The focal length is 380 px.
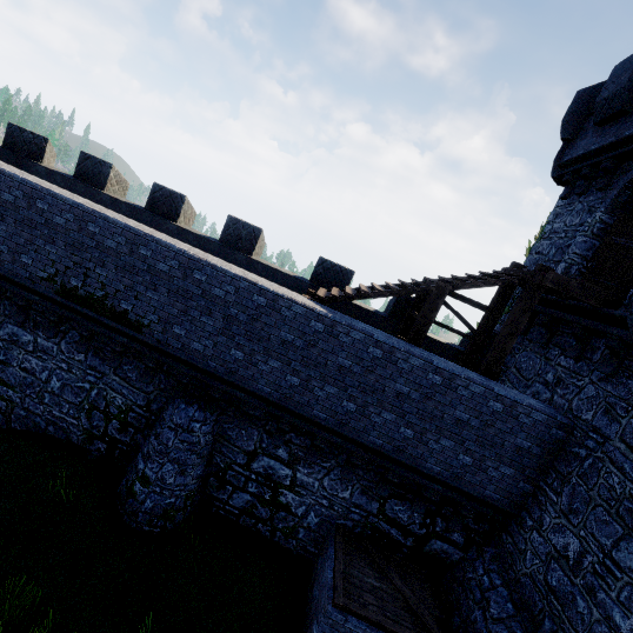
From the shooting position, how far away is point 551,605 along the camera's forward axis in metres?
7.75

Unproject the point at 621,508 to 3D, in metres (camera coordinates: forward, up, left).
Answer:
(7.21, -3.41, -5.41)

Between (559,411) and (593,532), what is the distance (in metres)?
2.86

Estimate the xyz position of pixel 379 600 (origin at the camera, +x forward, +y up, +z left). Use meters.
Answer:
(8.87, -6.39, -1.39)

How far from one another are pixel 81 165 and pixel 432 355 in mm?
13629

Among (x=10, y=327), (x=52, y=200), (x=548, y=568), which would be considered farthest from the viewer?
(x=10, y=327)

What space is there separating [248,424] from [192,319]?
3.17 m

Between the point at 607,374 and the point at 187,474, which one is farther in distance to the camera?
the point at 187,474

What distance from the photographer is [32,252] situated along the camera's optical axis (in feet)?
30.5

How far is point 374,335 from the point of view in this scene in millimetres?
9041

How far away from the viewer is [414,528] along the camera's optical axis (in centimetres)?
1035

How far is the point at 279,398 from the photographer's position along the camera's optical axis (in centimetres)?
947

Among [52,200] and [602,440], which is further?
[52,200]

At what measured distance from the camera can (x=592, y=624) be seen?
22.6 feet

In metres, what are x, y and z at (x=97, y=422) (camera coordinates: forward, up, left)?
(10.54, -3.04, 6.30)

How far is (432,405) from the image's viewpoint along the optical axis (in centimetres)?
921

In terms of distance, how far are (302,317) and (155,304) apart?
3.75 m

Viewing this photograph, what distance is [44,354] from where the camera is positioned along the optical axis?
10.3 metres

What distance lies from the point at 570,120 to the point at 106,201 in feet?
55.9

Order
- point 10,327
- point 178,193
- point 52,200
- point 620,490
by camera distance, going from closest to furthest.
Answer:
point 620,490
point 52,200
point 10,327
point 178,193

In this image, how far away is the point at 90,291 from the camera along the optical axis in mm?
9349

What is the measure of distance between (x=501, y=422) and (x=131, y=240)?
9.92 metres

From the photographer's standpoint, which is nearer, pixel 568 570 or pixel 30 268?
pixel 568 570
